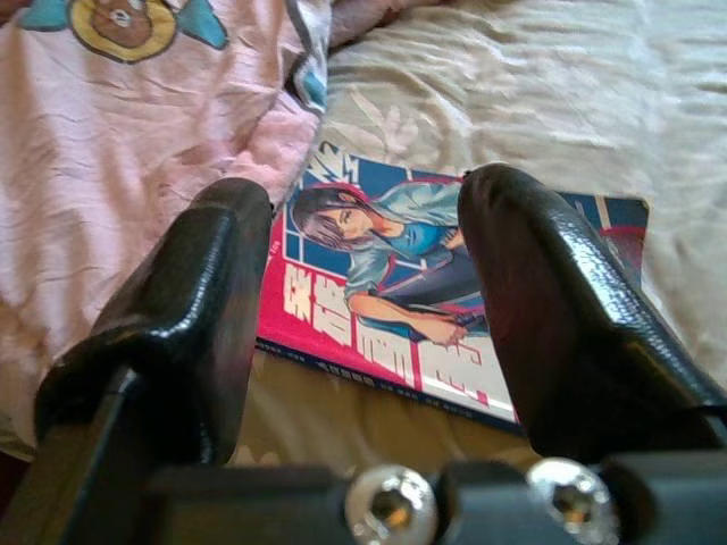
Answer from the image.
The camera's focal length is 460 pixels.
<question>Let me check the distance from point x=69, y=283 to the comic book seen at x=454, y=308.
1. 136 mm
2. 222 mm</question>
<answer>2.</answer>
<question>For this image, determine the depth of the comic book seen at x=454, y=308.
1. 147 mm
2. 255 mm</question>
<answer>2.</answer>
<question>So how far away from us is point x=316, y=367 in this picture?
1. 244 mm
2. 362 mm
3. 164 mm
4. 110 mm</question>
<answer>1.</answer>
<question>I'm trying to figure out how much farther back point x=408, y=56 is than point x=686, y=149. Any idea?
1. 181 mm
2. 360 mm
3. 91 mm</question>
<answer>3.</answer>
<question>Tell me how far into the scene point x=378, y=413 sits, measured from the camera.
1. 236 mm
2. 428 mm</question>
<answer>1.</answer>
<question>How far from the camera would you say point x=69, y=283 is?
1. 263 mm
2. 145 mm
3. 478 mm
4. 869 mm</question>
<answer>1.</answer>
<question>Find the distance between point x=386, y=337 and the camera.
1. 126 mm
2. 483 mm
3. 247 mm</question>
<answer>3.</answer>
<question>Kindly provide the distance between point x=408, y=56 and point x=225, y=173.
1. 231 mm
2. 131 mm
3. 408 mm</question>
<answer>1.</answer>
